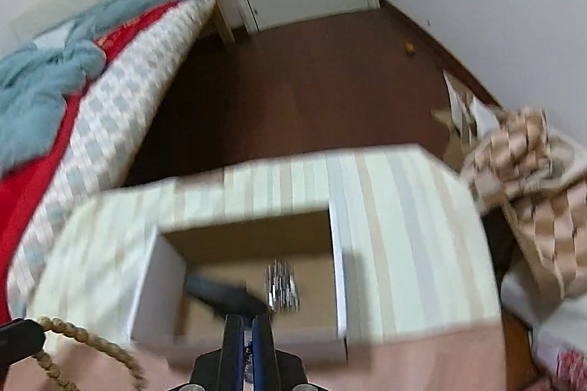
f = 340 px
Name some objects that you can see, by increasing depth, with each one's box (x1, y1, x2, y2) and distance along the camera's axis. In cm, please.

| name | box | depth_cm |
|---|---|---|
| black plastic object | [184, 275, 270, 324] | 28.7 |
| striped tablecloth | [28, 146, 500, 345] | 29.9 |
| white cardboard box | [127, 208, 347, 365] | 31.8 |
| silver metal object | [265, 260, 300, 313] | 32.3 |

